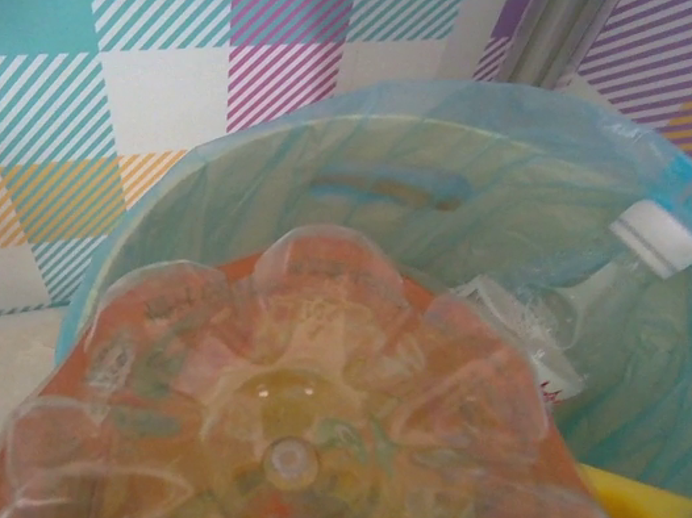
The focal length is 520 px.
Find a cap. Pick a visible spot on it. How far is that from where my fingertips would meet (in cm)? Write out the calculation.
Where the fingertips would meet: pixel (292, 466), depth ≈ 9.3 cm
Cap: pixel (668, 249), depth ≈ 19.6 cm
Forward = object depth - fingertip depth = 19.6 - 9.3 = 10.3 cm
Right of the fingertips ≈ 14.5 cm
Down from the fingertips ≈ -4.4 cm
Distance = sqrt(forward^2 + right^2 + down^2) = sqrt(10.3^2 + 14.5^2 + (-4.4)^2) = 18.3 cm
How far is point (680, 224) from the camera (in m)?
0.20
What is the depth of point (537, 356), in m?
0.23
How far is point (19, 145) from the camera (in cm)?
37.6
